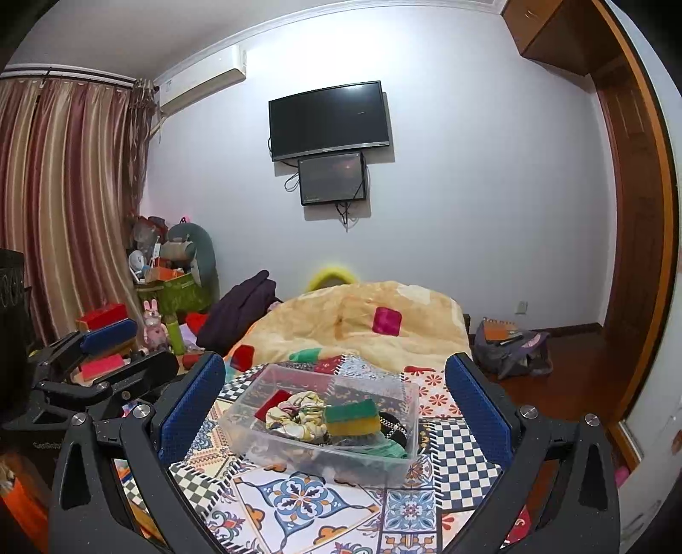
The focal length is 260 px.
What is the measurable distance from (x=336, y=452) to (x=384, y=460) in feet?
0.18

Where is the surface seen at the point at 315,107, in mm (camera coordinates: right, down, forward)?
(-106, -1062, 1346)

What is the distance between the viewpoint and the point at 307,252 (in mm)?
1705

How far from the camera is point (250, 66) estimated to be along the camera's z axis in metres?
1.41

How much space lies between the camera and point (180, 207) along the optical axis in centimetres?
183.9

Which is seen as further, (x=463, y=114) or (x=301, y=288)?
(x=301, y=288)

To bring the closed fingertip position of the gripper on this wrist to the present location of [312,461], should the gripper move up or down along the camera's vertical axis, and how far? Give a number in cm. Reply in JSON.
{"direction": "down", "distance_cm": 18.9}

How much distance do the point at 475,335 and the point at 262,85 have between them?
2290 millimetres

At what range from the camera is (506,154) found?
122.6 cm

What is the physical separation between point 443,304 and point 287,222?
116.5cm

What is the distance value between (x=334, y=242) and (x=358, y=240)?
154 millimetres

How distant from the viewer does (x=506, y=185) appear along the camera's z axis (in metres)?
1.28

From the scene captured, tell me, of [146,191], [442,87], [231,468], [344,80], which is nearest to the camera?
[231,468]

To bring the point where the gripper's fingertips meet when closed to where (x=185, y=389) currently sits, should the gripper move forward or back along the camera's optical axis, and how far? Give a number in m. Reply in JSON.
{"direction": "back", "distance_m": 0.045}

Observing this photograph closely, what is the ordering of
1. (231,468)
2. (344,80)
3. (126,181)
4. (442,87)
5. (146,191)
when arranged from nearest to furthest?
(231,468), (442,87), (344,80), (126,181), (146,191)

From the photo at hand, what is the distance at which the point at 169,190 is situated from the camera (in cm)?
182.0

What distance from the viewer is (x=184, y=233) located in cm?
175.0

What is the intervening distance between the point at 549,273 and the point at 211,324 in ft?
6.56

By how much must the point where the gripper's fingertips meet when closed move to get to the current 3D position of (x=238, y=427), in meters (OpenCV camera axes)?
(-0.126, 0.155, 0.165)

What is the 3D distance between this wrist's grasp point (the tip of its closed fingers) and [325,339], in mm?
684

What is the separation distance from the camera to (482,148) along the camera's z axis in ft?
4.12

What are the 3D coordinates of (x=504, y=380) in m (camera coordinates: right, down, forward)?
(0.944, 0.540, 1.162)

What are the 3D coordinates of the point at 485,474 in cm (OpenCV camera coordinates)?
(21.4, 27.1, 25.0)

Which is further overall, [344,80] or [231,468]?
[344,80]

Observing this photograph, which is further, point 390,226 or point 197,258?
point 197,258

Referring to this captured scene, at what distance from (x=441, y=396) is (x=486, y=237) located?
1.25 metres

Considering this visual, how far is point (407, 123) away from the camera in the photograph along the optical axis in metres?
1.33
